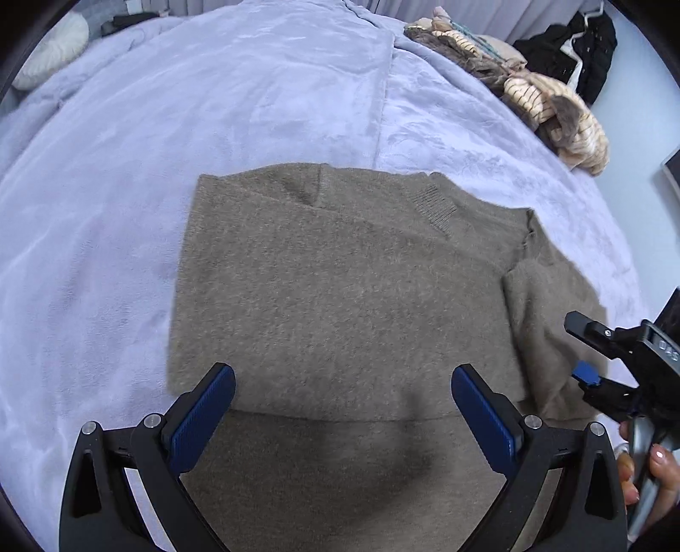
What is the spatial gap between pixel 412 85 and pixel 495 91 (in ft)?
1.029

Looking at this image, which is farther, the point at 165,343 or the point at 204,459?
the point at 165,343

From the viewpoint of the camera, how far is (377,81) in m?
0.293

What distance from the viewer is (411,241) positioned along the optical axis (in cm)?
18.4

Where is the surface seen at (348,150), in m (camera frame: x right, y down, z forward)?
(0.006, -0.128, 0.218)

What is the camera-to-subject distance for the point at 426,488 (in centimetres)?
12.8

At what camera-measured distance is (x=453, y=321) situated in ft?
0.559

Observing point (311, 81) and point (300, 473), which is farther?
point (311, 81)

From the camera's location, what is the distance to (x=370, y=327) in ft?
0.513

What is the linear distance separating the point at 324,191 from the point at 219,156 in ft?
0.317

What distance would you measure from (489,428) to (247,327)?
128mm

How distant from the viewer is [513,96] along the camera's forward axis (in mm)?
373

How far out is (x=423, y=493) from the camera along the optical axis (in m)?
0.126

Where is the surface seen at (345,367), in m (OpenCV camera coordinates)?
(0.002, 0.044, 0.144)

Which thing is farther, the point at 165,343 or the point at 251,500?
the point at 165,343

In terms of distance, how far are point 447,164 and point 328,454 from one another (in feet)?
0.916

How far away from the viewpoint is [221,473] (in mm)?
107
